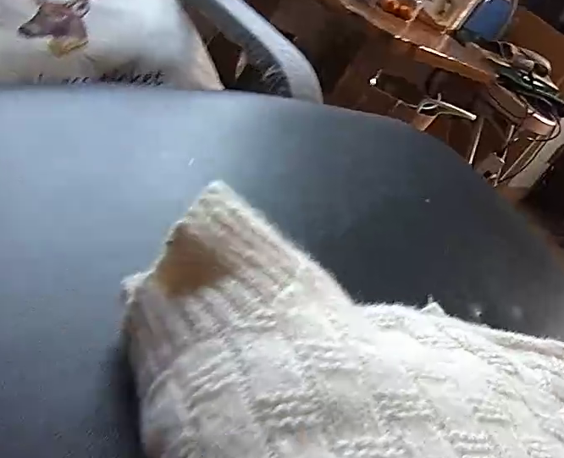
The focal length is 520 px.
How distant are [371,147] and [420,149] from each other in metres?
0.107

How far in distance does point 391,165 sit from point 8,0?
0.574m

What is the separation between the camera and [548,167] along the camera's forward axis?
7.297ft

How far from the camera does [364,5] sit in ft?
3.765

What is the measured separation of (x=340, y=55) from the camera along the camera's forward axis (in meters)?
1.528

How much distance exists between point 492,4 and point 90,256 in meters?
1.832

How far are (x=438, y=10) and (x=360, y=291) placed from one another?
1299 millimetres

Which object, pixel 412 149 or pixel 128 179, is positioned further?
pixel 412 149

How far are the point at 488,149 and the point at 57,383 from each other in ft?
5.792

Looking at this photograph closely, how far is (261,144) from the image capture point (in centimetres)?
46.1

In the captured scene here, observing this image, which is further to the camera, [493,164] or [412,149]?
[493,164]

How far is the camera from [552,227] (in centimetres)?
233.2

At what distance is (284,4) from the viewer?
137.5 cm

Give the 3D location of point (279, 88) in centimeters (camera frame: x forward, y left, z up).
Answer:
(67.4, 0.9, 18.7)

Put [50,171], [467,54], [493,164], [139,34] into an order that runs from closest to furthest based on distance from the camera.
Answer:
[50,171], [139,34], [467,54], [493,164]

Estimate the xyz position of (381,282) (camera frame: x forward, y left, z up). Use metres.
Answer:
(0.375, -0.073, -0.039)

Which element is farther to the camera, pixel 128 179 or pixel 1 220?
pixel 128 179

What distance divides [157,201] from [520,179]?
2174 mm

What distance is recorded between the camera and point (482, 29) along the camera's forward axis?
1.722m

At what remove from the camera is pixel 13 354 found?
21.2 centimetres

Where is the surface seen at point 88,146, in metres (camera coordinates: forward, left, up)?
(0.356, 0.141, 0.064)

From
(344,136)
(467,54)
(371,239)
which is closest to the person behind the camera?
(371,239)

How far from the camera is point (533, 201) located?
8.214 ft
